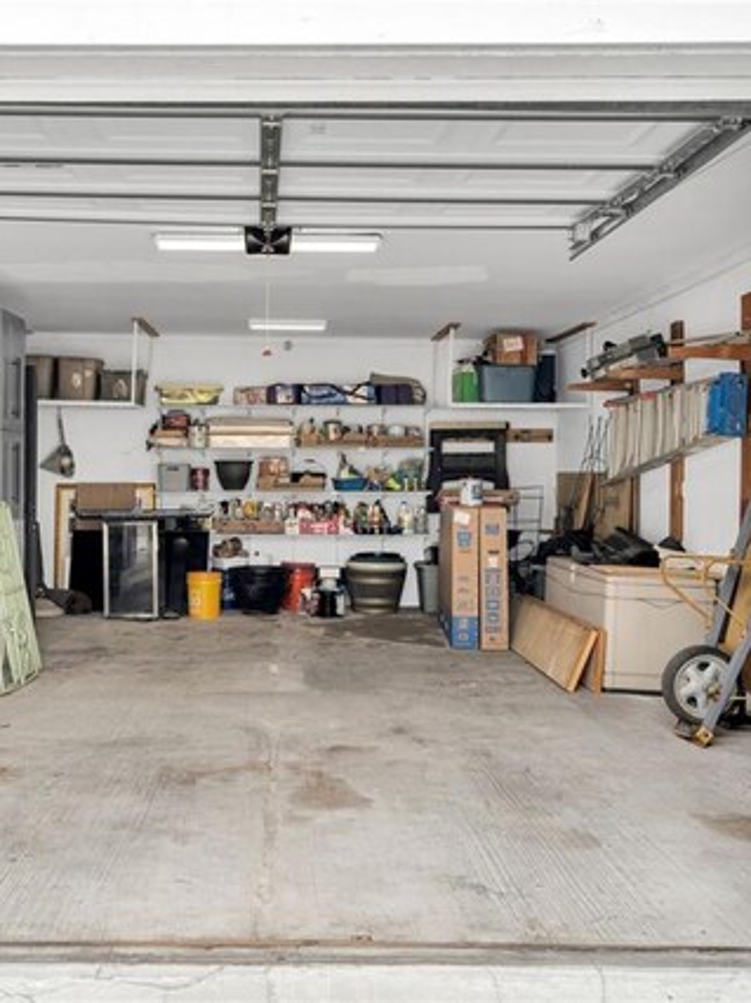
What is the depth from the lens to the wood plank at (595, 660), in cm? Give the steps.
Edges: (595, 628), (593, 692)
Real size parallel to the image plane ≈ 38.5 cm
Size in pixels = √((595 - 593)² + (692 - 628)²) = 64 px
Focal length ≈ 880 px
Depth = focal length · real size / size in pixels = 880 · 38.5 / 64 = 529.4 cm
